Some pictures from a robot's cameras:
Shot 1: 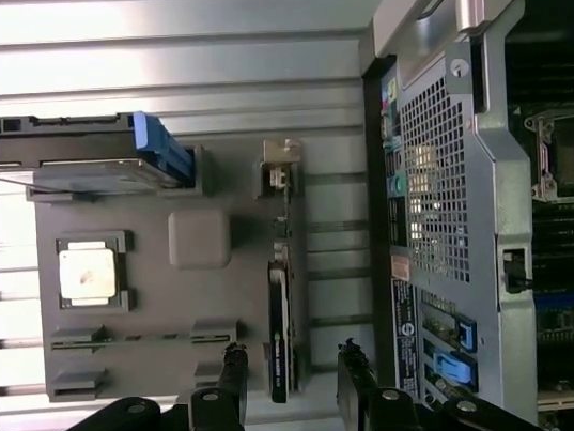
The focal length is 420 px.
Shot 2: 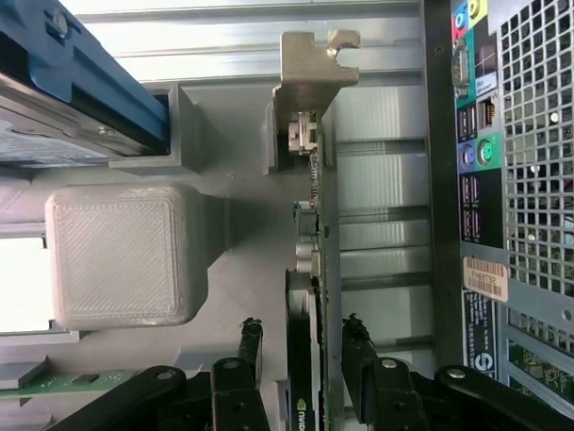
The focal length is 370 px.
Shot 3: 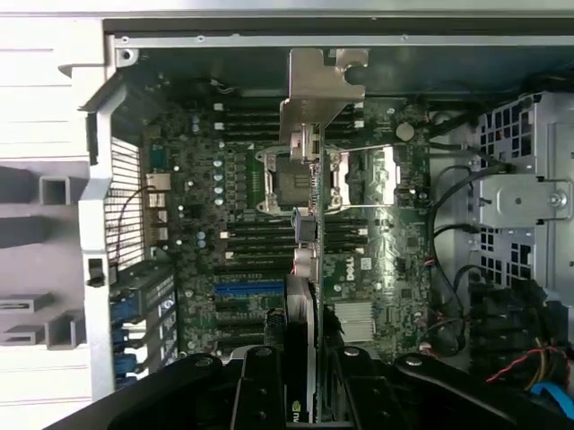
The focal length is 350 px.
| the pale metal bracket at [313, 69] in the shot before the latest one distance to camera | 3.6 inches |
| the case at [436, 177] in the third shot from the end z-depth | 9.8 inches |
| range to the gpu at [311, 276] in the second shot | 5.6 inches |
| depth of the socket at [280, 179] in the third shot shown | 15.2 inches |
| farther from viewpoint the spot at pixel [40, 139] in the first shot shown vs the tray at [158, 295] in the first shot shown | the tray at [158, 295] in the first shot shown |
